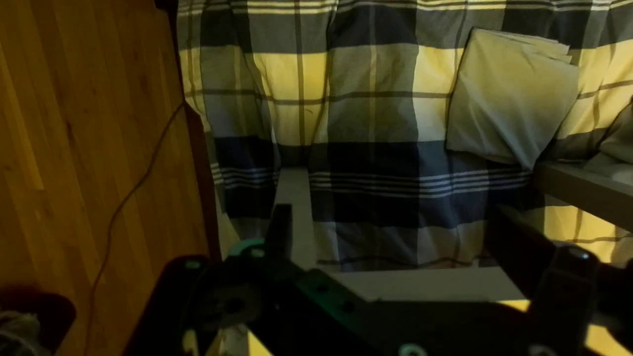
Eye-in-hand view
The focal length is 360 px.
[request] Report the depth value at the surface at column 595, row 180. Reply in plain English.
[reply] Along the camera's viewing axis, the surface at column 595, row 180 is 58.0 cm out.
[request] What's the distance from my viewpoint to the surface at column 415, row 265? Reply in plain English.
[reply] The surface at column 415, row 265 lies at roughly 65.8 cm from the camera.
[request] Less than 5 cm between the lens and the surface at column 213, row 296?
[reply] no
[request] Which is at less depth: the surface at column 131, row 299 or the surface at column 217, row 68? Reply in plain English.
[reply] Between the surface at column 217, row 68 and the surface at column 131, row 299, the nearer to the camera turns out to be the surface at column 217, row 68.
[request] Is the surface at column 250, row 168 less than 100 cm out from the lens?
[reply] yes
[request] Say the depth of the surface at column 281, row 101. Reply in plain English.
[reply] The surface at column 281, row 101 is at a depth of 59.5 cm.
[request] The surface at column 595, row 180 and the surface at column 250, row 168: distance? Reply in plain English.
[reply] The surface at column 595, row 180 and the surface at column 250, row 168 sit about 56.5 cm from each other.
